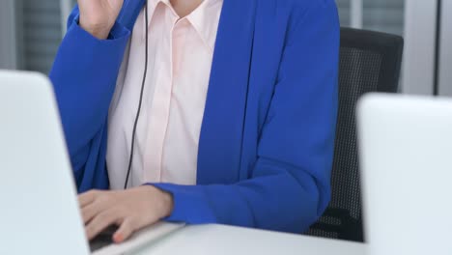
Q1. Let me know the depth of the office chair.
A1. Its depth is about 2.31 m.

